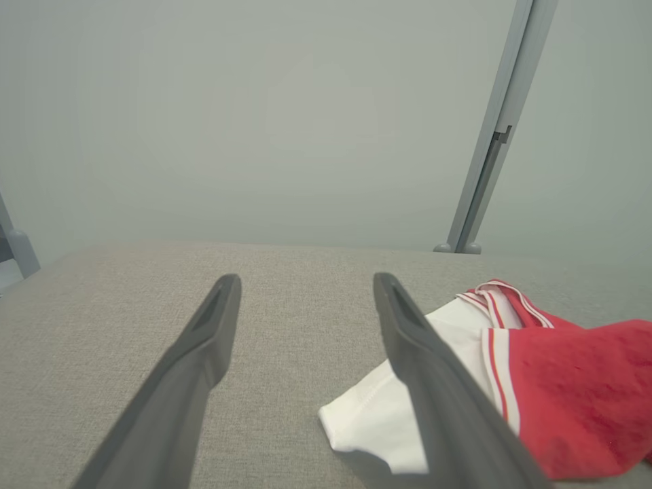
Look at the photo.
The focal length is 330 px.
So which is further, point (240, 405) or point (573, 97)? point (573, 97)
How far back from the lens is point (263, 305)? (Unit: cm) No need to be exact. 33 cm
Distance from camera: which is greater, point (407, 275) or point (373, 113)? point (373, 113)
Let me check the distance from point (373, 236) to point (373, 113). (Unit: cm) No need to be exact. 26 cm
